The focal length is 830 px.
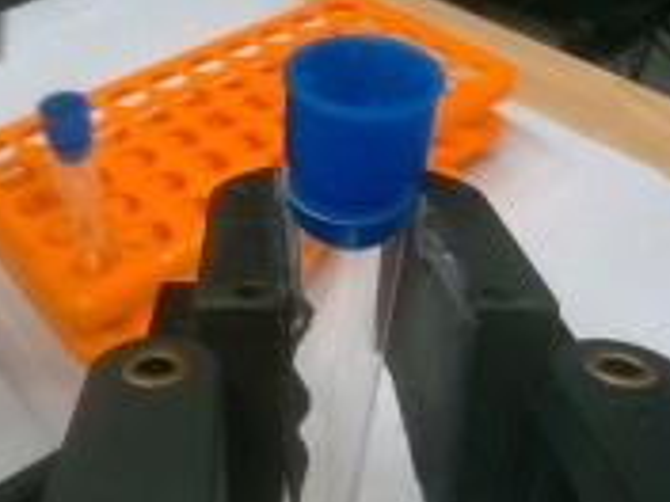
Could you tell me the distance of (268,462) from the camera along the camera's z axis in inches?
3.16

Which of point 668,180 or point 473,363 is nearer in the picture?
point 473,363

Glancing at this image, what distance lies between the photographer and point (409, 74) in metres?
0.072

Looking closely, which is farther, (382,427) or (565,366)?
(382,427)

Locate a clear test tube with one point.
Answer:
(333, 427)

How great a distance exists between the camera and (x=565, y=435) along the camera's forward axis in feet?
0.219

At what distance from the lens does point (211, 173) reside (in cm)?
33.9

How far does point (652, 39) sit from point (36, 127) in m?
1.701

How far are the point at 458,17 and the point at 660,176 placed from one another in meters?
0.212

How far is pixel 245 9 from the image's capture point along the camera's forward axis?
54.1cm

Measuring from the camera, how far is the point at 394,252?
8.3 centimetres

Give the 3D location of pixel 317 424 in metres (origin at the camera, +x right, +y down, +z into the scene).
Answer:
(-0.002, 0.020, 0.096)

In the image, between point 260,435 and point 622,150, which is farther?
point 622,150

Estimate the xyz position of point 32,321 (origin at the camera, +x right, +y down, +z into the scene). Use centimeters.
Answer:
(-12.6, 2.9, 33.6)

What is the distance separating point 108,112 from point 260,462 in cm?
31.5

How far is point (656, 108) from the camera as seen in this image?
0.494 metres

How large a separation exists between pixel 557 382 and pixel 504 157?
36.5 cm

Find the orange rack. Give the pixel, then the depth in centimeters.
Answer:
(253, 115), 36.4 centimeters

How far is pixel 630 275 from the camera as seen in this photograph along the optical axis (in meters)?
0.364
